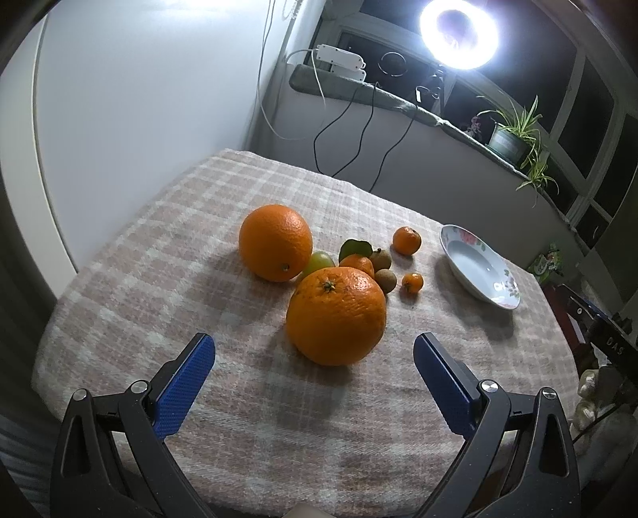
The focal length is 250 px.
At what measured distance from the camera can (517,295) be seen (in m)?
0.292

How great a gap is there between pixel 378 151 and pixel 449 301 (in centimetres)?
49.7

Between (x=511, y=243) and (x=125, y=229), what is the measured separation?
43.97 inches

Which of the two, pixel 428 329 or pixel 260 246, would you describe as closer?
pixel 260 246

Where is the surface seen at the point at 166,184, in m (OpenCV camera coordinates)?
(-0.214, -0.117, 0.297)

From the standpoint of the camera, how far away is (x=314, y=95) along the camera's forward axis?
21.07 inches

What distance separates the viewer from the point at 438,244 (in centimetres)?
37.8

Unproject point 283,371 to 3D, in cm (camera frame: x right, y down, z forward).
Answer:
(-2.2, 7.7, 16.4)

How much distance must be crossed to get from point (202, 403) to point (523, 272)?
0.691 meters

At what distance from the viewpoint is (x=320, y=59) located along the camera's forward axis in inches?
19.49

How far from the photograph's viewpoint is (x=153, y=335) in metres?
0.149

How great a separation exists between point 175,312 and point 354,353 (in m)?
0.139

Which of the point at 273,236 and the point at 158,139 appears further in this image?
the point at 158,139

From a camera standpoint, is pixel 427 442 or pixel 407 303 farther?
pixel 407 303

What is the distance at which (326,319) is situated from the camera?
15.1cm

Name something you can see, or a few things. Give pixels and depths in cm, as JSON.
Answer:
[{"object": "small fruits", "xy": [377, 264], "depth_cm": 25.8}]

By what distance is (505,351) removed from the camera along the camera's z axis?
237 millimetres

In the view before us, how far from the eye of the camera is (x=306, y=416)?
143 millimetres
